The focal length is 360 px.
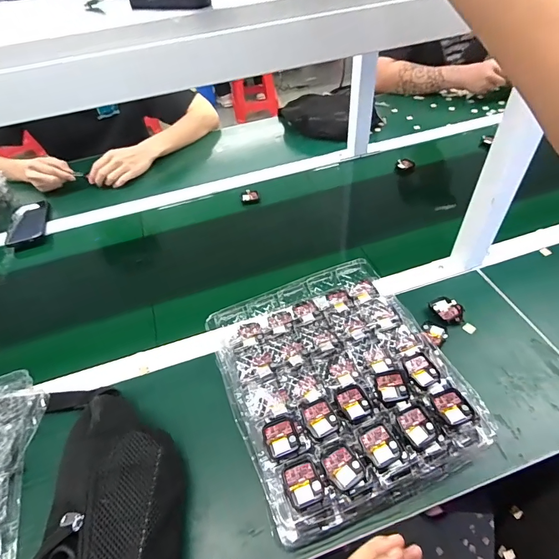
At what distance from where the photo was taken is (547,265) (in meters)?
0.669

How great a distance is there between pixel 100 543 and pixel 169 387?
0.240 m

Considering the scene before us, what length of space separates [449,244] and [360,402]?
38.4 centimetres

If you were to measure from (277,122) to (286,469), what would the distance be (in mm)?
1036

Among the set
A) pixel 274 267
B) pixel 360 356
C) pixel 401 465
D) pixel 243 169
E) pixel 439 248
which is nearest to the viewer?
pixel 401 465

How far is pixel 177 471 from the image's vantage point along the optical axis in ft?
1.439

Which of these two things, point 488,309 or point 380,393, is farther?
point 488,309

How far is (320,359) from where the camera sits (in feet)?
1.599

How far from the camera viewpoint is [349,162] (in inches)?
37.13

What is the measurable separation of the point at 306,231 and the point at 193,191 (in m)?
0.373

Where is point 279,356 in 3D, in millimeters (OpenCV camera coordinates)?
(1, 104, 490)

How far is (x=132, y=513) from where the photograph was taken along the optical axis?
14.19 inches

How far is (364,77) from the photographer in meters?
0.819

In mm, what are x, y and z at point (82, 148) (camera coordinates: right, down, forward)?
(-613, -408, 1161)

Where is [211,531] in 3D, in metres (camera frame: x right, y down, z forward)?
(-0.081, 0.302, 0.426)

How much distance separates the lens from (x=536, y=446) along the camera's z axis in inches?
17.66

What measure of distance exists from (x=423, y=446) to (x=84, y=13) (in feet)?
1.856

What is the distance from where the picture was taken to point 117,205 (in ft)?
2.867

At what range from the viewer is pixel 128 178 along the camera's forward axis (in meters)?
0.917

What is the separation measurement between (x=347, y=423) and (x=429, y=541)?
0.805 m

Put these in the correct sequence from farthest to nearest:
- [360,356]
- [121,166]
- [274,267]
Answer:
[274,267] → [121,166] → [360,356]

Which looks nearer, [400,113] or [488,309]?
[488,309]

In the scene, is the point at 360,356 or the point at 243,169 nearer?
the point at 360,356
